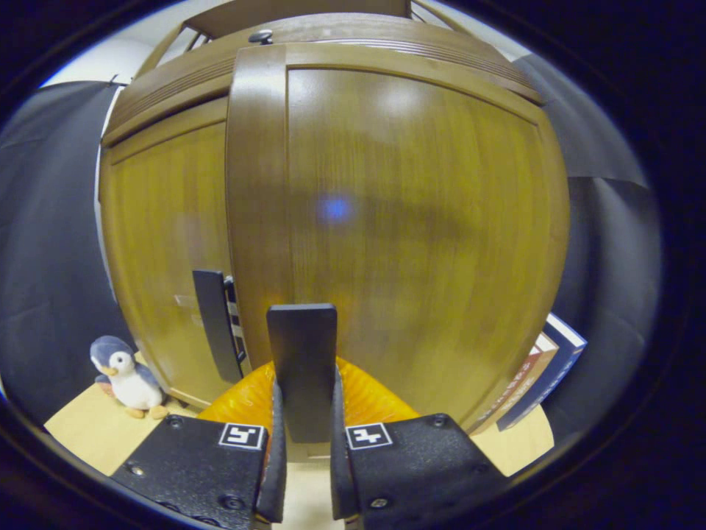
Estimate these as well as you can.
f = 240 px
Operator: the point at (382, 180) vs the point at (151, 282), which is further away
1. the point at (382, 180)
2. the point at (151, 282)
Robot: 2.
Operator: Can you tell if the point at (418, 380) is more than 300 millimeters away from the camera?
1. Yes
2. No
Robot: 2.
Operator: In this picture, how far from the camera is the point at (137, 364)?
1. 296 millimeters
2. 417 millimeters
Robot: 1.
Operator: what is distance of the point at (212, 387) to the camera
1. 547 millimeters
2. 259 millimeters
Robot: 2.
Operator: By how much does the camera's distance to the point at (169, 245) exceed its distance to the point at (373, 386)?
1. 47 millimeters
2. 84 millimeters
Robot: 2.
Operator: What is the distance between the point at (382, 180) and the point at (169, 245), measured point to point?
1. 155 millimeters
2. 311 millimeters
3. 220 millimeters
Robot: 3.
Operator: What's the as-the-crow-flies distance from the point at (151, 282) to the point at (212, 387)?
1. 330 millimeters
2. 199 millimeters
Robot: 2.
